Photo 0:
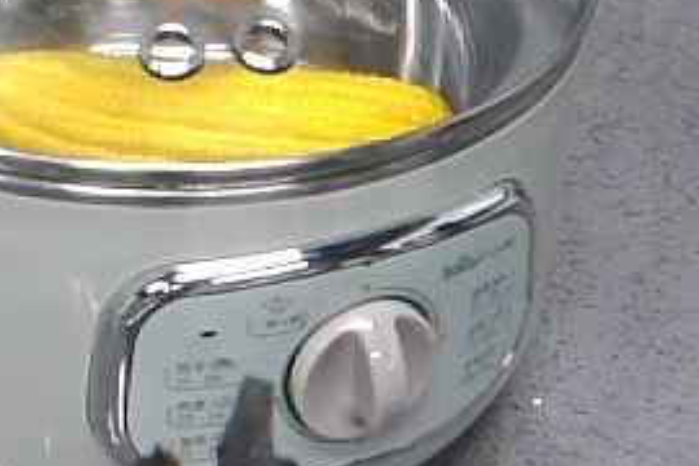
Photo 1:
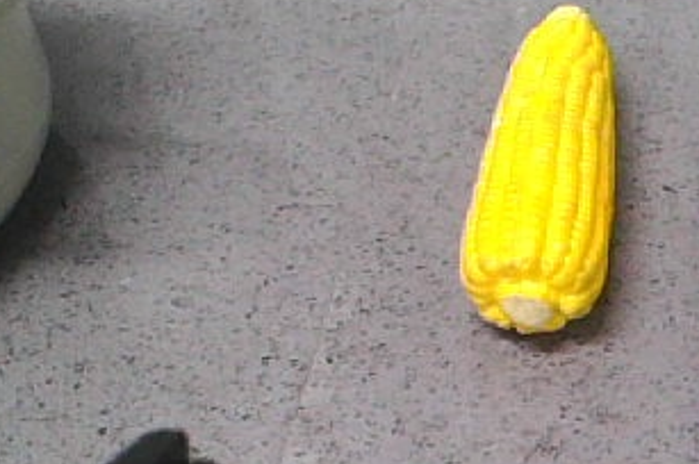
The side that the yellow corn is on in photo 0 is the left.
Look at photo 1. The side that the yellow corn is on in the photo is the right.
